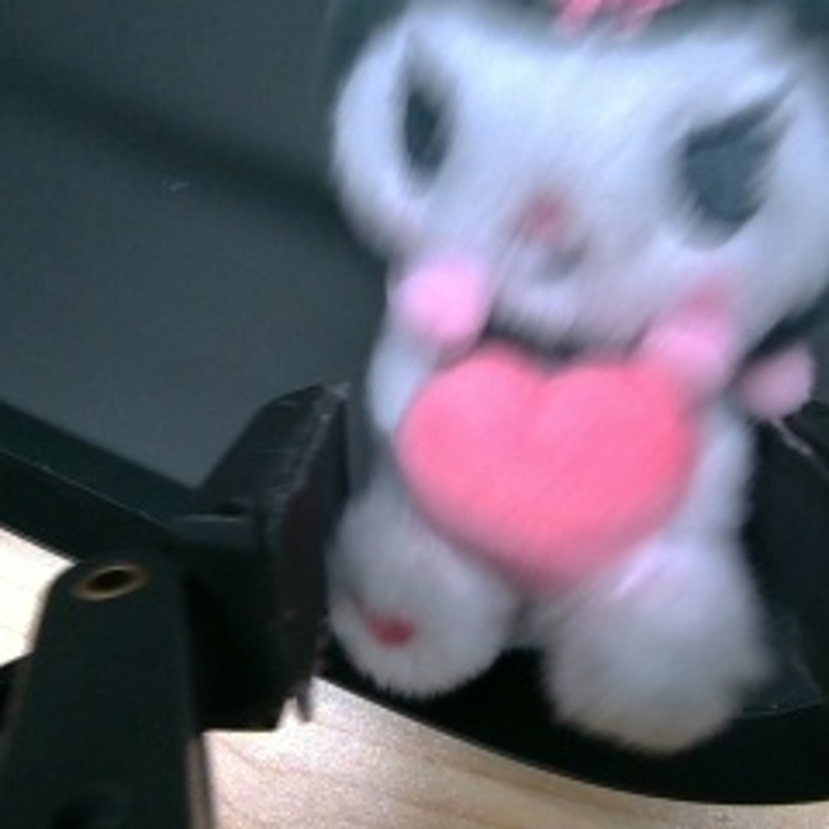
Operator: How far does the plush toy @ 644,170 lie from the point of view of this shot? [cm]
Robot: 7 centimetres.
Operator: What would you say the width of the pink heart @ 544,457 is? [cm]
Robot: 3 centimetres.
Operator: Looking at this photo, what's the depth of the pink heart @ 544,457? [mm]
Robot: 77 millimetres.
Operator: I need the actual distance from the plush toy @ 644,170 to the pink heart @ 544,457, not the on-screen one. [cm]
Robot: 3 centimetres.
